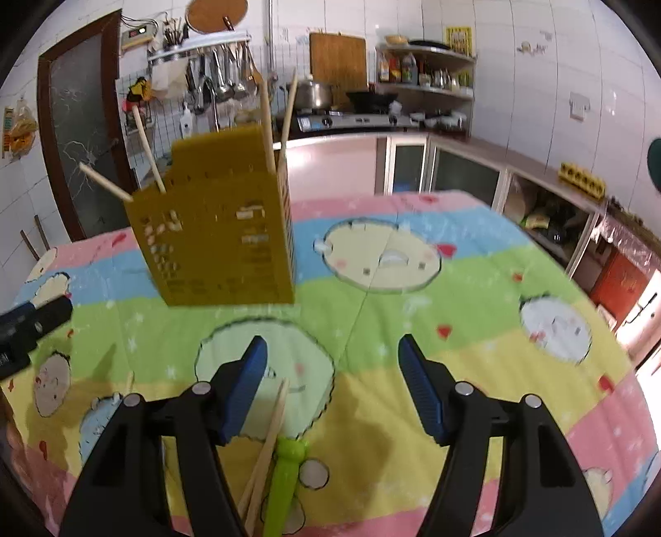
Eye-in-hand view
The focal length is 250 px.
Prompt: i need the depth for the spot at x=398, y=159
Report lengths in metres.
Response: 1.323m

Prompt: closer one? the spot at x=341, y=158 / the spot at x=415, y=103
Response: the spot at x=341, y=158

Prompt: How far does the spot at x=381, y=93 lie from the point of view of this shot? Report lengths in metres.
Response: 1.159m

Prompt: What's the camera depth reading for the spot at x=488, y=163? Report lengths in metres.
Response: 1.035m

